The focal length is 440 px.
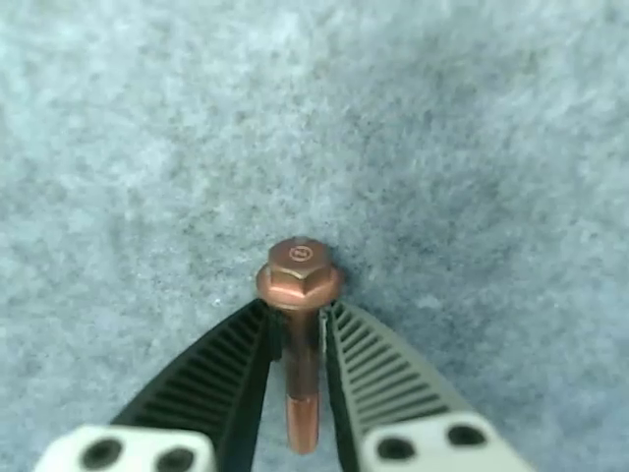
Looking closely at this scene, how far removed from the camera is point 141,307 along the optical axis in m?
0.123

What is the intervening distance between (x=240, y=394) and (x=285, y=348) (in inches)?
1.04

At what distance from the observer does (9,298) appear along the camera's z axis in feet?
0.401

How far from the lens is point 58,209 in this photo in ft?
0.350

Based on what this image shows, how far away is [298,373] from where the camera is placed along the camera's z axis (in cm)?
11.9

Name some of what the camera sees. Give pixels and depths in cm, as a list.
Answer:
- copper bolt [300, 325]: 11.0 cm

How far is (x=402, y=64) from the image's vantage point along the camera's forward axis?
0.284 feet

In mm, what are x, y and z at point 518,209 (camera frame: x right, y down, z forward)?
(47, -6, 103)

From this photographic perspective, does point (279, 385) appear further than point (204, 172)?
Yes

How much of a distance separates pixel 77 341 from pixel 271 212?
0.074 metres

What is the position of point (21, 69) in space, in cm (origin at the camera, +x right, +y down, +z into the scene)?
(-5.9, -3.3, 8.9)

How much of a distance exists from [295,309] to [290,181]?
0.097 feet

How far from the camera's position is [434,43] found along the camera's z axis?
0.277 ft

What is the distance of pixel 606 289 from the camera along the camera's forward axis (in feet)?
0.374

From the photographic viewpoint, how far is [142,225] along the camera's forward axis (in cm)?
10.8

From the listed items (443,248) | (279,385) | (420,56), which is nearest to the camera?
(420,56)

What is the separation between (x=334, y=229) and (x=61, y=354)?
3.66 inches

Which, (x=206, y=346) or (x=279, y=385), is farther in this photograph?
(x=279, y=385)
